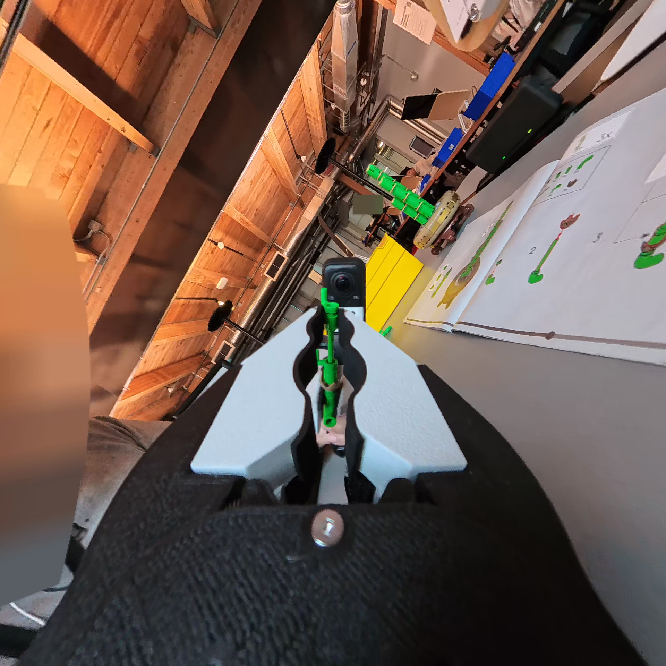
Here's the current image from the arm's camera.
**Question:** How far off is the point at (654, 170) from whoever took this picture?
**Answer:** 14.0 cm

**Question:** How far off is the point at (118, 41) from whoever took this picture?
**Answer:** 225.9 cm

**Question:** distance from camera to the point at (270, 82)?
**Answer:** 275.8 cm

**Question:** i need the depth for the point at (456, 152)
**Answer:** 232.6 cm

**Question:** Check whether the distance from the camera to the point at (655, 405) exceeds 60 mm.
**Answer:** Yes

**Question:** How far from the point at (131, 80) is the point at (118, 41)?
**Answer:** 26.4 cm

